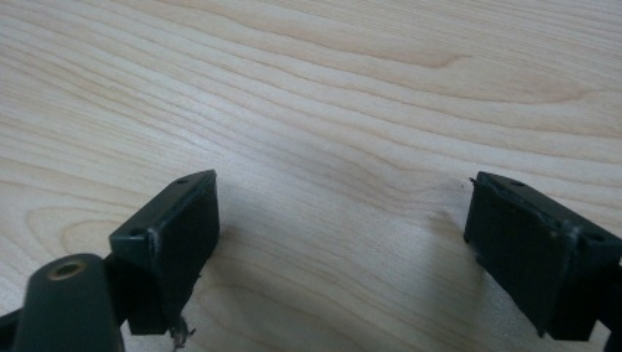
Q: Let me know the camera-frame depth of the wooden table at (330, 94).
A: approx. 129 mm
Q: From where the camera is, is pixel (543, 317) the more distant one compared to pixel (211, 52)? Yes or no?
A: no
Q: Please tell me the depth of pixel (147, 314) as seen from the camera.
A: approx. 63 mm
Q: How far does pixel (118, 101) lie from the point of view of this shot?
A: approx. 129 mm
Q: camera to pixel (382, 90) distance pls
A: approx. 130 mm
